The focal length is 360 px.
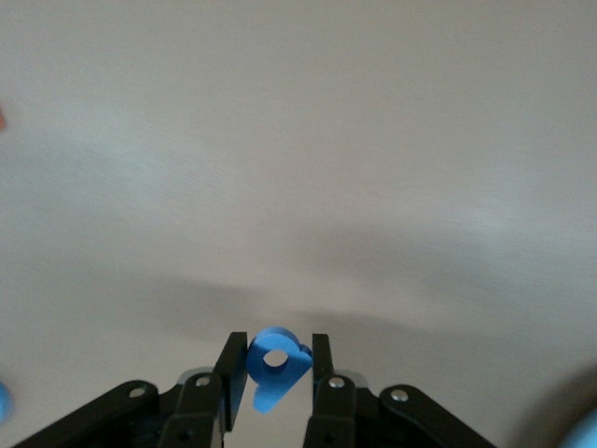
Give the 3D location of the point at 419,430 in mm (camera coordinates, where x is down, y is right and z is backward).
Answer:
(53, 31, -94)

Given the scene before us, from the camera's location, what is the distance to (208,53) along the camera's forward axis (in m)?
0.212

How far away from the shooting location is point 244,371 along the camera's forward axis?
0.506 ft

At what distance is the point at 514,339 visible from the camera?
225mm

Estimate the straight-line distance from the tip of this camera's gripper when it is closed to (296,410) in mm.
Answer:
80

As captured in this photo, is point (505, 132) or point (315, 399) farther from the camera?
point (505, 132)

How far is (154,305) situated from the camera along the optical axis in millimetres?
220

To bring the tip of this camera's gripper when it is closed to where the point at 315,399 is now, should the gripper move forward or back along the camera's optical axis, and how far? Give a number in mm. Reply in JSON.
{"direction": "back", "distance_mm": 55}

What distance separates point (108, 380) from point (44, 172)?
5.23 inches

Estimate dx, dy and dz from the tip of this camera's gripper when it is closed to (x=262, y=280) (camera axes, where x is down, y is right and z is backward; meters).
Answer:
(-0.030, -0.013, -0.056)

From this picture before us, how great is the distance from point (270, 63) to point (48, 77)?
131 mm

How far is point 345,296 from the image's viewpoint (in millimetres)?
222

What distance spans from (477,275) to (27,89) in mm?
292

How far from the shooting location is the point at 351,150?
0.216 metres

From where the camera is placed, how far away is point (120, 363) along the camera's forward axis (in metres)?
0.222

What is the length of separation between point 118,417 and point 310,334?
5.36 inches

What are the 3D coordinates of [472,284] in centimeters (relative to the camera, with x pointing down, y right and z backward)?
(3.5, 10.6, -22.2)

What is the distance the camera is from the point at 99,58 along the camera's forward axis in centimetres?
21.1

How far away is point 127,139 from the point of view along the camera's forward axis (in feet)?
0.703

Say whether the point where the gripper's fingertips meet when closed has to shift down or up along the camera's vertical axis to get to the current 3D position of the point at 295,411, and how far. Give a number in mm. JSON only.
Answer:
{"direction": "down", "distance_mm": 52}

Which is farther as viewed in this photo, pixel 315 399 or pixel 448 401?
pixel 448 401

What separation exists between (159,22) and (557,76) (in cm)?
23.8

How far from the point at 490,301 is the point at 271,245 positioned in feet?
0.458

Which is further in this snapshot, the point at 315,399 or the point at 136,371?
the point at 136,371

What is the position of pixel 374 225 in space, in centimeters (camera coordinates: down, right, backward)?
(-0.2, 4.4, -21.9)
